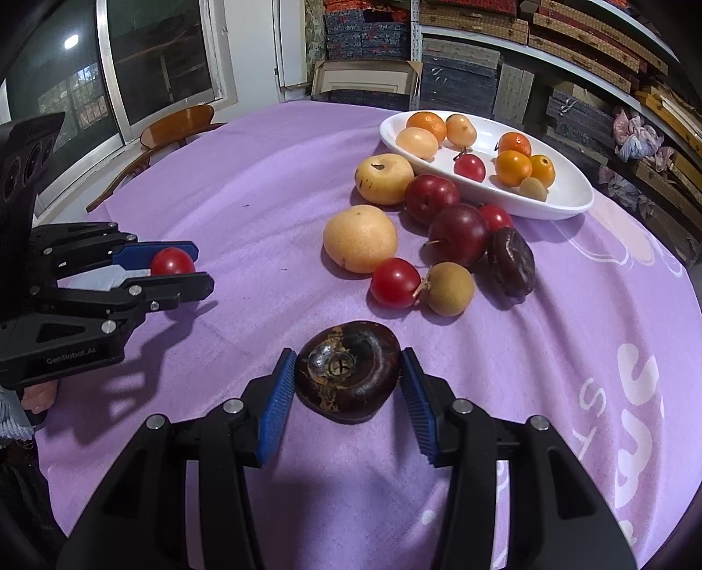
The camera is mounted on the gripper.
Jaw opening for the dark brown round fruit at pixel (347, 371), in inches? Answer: about 1.7 in
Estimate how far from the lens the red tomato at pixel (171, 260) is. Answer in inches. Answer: about 5.2 in
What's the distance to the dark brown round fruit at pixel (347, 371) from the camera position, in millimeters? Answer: about 106 mm
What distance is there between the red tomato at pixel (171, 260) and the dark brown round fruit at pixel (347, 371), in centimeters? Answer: about 11.5 cm
